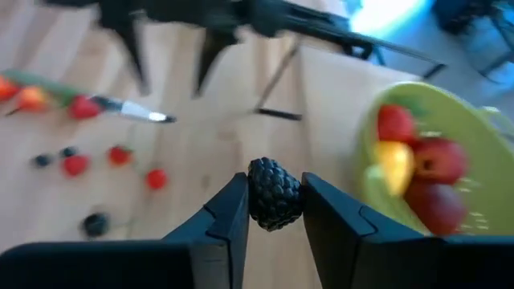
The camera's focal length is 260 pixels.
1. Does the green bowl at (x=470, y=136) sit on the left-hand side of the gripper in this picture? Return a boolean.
false
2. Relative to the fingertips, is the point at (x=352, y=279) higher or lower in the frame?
lower
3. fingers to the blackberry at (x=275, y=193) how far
1.2 cm
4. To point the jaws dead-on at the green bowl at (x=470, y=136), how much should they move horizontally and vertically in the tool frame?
18.5 cm right and 2.2 cm down
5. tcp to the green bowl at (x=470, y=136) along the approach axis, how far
12.8 cm
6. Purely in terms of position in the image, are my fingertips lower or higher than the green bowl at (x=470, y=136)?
lower
